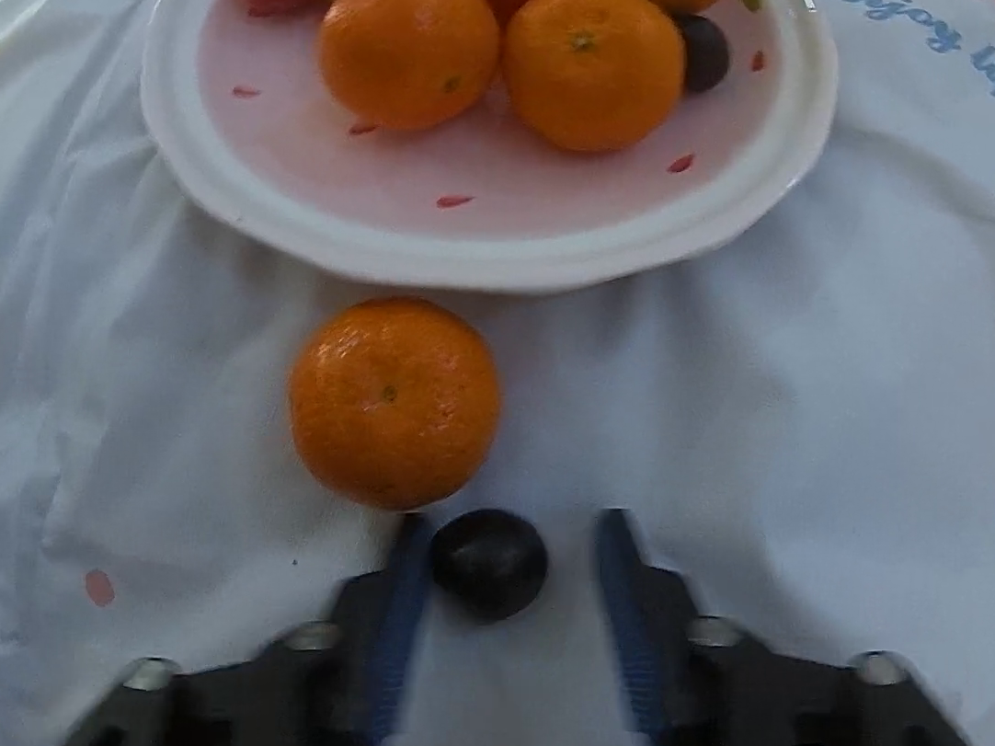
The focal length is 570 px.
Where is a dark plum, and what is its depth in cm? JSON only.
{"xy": [488, 566], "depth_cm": 10.7}
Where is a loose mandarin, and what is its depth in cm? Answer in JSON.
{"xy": [394, 404], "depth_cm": 10.2}
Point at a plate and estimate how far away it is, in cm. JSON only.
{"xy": [353, 234], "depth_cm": 11.2}
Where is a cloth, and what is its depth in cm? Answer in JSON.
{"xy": [859, 418], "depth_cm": 11.4}
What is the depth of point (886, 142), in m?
0.127
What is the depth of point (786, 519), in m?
0.111
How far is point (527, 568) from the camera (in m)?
0.109
